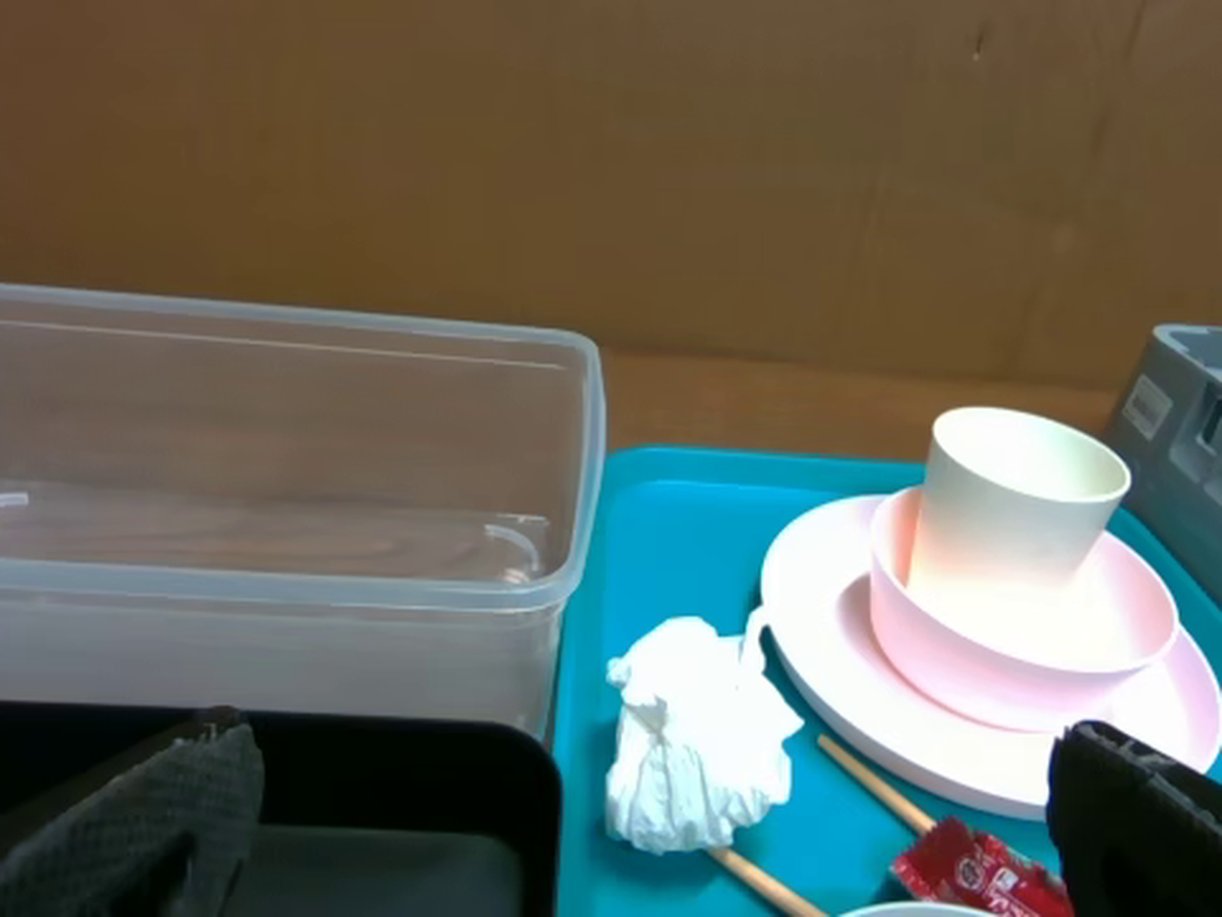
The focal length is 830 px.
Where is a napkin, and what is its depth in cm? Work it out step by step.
Pixel: (696, 739)
Edge pixels: (688, 617), (712, 850)
Apparent span = √((712 - 688)² + (850 - 617)²) = 234 px
Actual span ≈ 7.4 cm
Depth = focal length · actual span / apparent span = 830 · 7.4 / 234 = 26.2 cm
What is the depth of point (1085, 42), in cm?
51.4
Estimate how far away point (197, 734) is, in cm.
8.4
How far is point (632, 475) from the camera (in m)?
0.452
